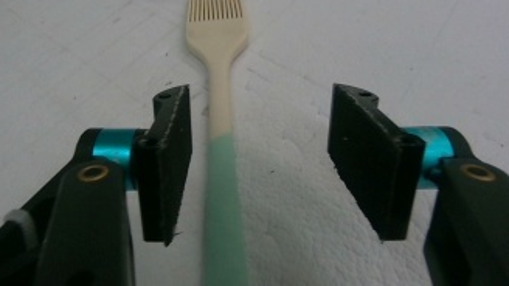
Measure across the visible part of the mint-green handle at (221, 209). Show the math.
Actual size ≈ 1.2 cm
Endpoints: (205, 209), (239, 209)
Size in the image = 239 - 205 = 34 px
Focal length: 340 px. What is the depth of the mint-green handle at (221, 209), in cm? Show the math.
Depth = focal length · actual size / size in the image = 340 · 1.2 / 34 = 12.0 cm
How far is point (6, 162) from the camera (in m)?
0.14
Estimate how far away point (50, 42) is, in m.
0.18
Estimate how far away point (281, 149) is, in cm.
13.4
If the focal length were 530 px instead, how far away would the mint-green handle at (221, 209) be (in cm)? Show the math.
Depth = focal length · actual size / size in the image = 530 · 1.2 / 34 = 18.7 cm
